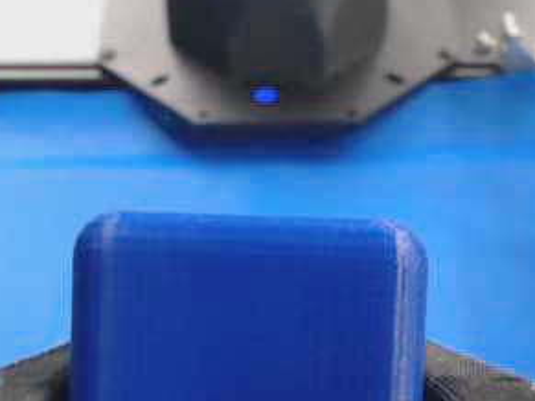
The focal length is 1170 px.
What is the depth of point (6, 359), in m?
0.486
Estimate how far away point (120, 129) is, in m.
0.579
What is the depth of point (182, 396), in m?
0.137
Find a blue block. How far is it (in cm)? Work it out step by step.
Location: (245, 389)
Edge pixels: (70, 387), (423, 400)
Size in the image = sqrt((423 - 70)**2 + (400 - 387)**2) = 353 px
Physical size ~ 4.2 cm
Depth = focal length * physical size / size in the image = 1170 * 4.2 / 353 = 13.9 cm
